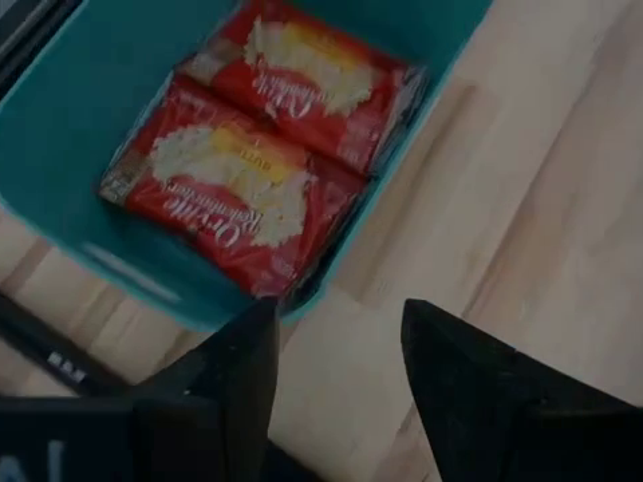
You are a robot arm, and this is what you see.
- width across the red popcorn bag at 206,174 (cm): 9.3
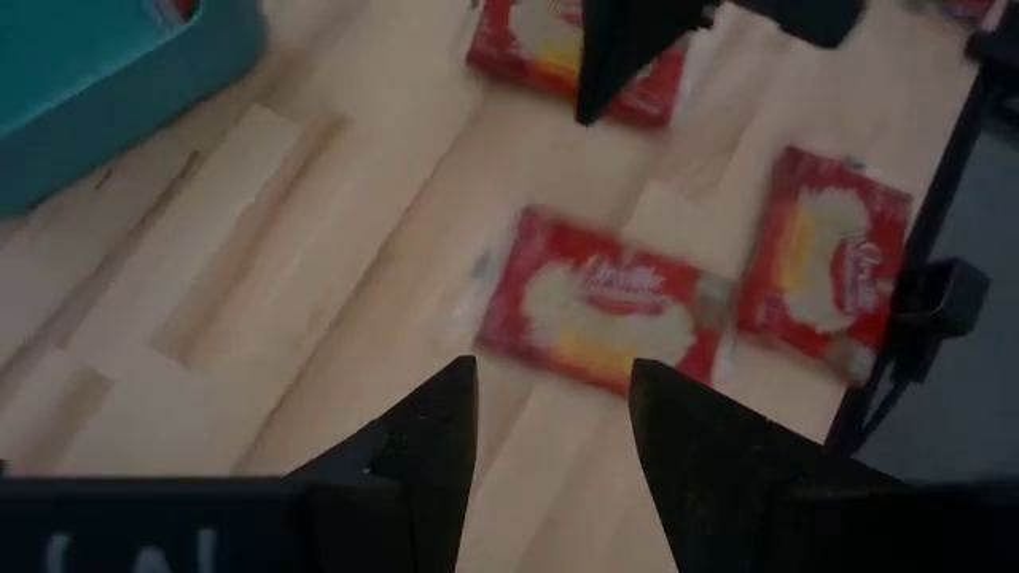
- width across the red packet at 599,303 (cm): 10.4
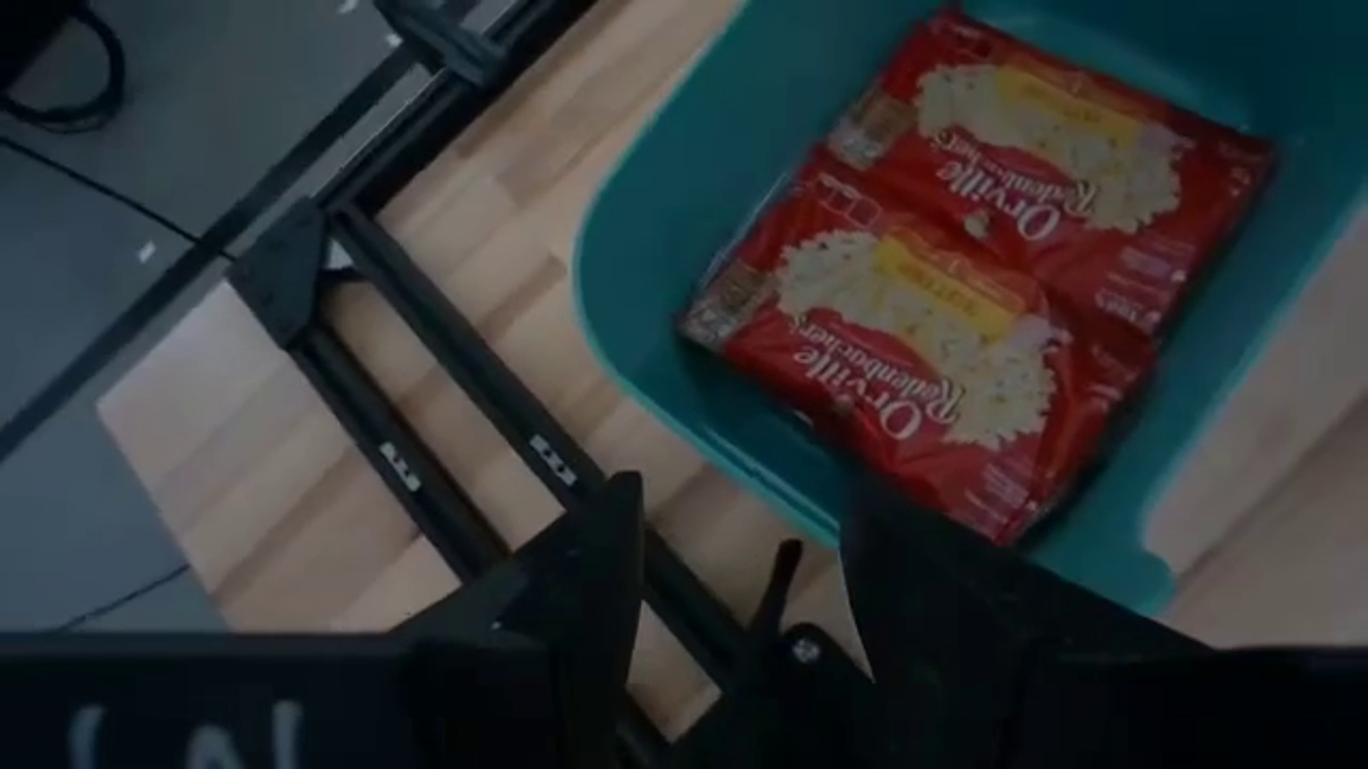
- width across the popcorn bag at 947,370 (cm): 9.5
